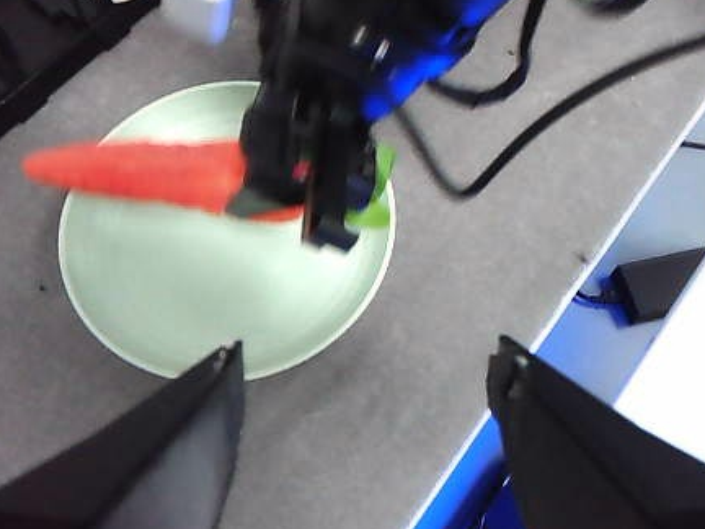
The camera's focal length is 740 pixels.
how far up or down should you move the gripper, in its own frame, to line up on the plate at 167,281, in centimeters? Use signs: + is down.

12.4

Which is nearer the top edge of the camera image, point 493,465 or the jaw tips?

the jaw tips

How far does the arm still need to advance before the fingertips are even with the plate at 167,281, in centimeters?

29.0

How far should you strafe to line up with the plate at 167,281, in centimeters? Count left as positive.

12.2

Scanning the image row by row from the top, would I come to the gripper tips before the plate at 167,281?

no

